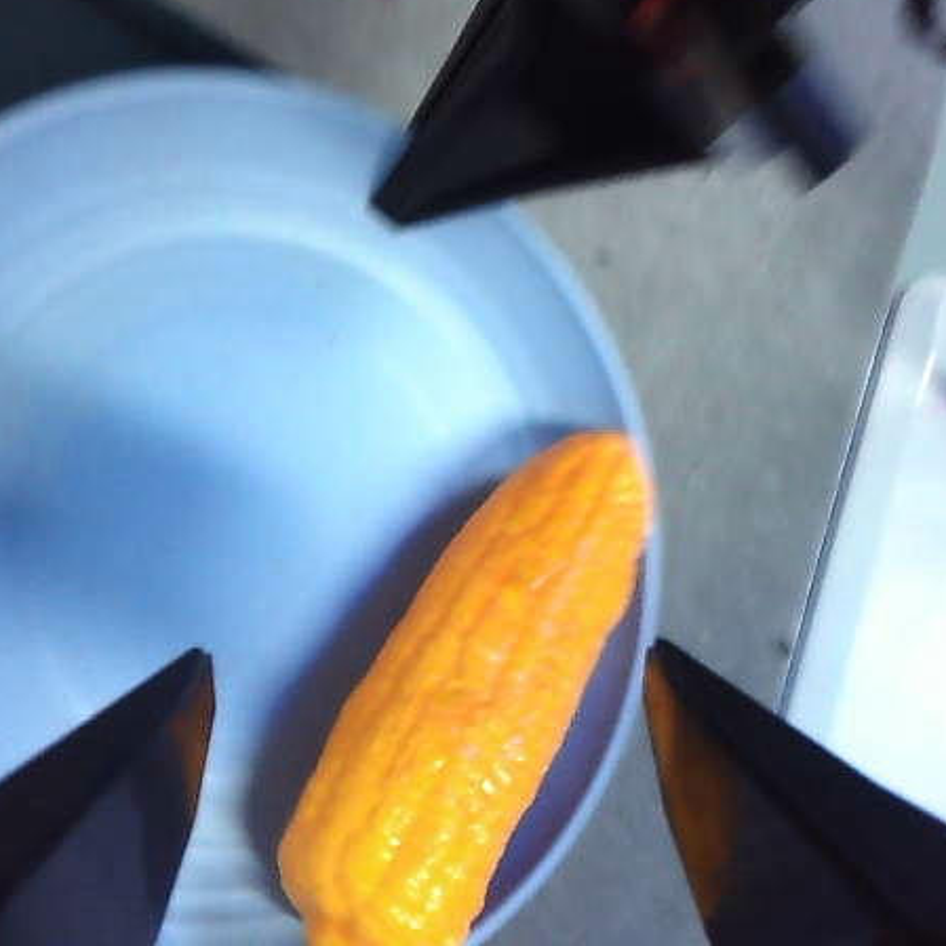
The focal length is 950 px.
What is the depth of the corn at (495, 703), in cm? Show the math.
Real size ≈ 4.8 cm
Opposite edges: (382, 648), (564, 737)
Size in pixels = √((564 - 382)² + (737 - 648)²) = 203 px
Distance from the camera = focal length · real size / size in pixels = 950 · 4.8 / 203 = 22.5 cm
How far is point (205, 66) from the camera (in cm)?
34.0
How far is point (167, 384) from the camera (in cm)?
24.9
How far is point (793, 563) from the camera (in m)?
0.38
